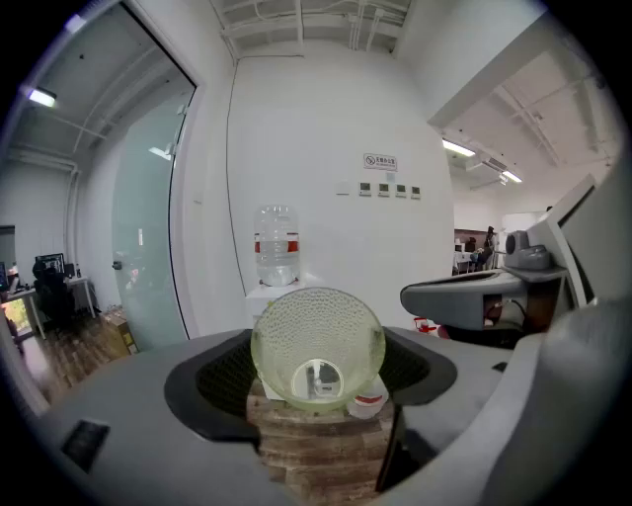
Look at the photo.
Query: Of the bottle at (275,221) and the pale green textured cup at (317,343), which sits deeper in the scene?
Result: The bottle.
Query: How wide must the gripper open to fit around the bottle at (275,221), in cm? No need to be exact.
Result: ~24 centimeters.
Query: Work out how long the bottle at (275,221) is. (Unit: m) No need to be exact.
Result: ~0.44 meters.
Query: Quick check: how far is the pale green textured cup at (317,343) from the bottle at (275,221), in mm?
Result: ~726 millimeters.
